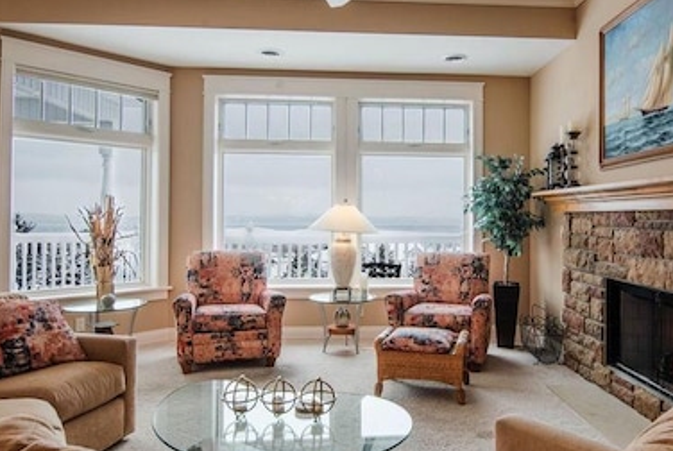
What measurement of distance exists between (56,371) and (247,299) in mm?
2126

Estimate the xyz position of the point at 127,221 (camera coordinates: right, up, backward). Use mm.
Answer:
(-1959, 47, -5288)

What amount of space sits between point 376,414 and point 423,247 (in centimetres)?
332

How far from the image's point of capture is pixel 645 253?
3080 millimetres

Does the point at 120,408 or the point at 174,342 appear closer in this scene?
the point at 120,408

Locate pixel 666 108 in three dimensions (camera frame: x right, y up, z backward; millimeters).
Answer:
(1936, 688, -2919)

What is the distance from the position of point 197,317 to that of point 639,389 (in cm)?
320

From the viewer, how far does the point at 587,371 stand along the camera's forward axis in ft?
12.6

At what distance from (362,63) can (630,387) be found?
3.57m

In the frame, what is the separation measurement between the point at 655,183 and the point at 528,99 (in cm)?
277

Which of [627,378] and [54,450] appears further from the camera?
[627,378]

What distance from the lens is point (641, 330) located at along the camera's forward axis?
3.31 m

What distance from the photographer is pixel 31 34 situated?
15.0 feet

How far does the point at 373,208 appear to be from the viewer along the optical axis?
5.46 metres

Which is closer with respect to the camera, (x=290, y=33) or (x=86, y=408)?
(x=86, y=408)

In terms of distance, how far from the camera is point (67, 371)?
2.77 m

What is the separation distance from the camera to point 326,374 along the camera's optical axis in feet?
13.7

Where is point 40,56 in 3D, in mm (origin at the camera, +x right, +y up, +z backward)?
(-2399, 1390, -4605)

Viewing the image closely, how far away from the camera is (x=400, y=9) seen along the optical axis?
4.22 metres

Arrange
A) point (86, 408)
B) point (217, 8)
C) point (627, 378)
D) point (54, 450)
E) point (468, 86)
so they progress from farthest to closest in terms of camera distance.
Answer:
point (468, 86), point (217, 8), point (627, 378), point (86, 408), point (54, 450)

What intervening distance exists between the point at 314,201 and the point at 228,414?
10.9ft

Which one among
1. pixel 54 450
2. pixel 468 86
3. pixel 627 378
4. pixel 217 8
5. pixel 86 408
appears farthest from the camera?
pixel 468 86

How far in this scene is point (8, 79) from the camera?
4.46 metres
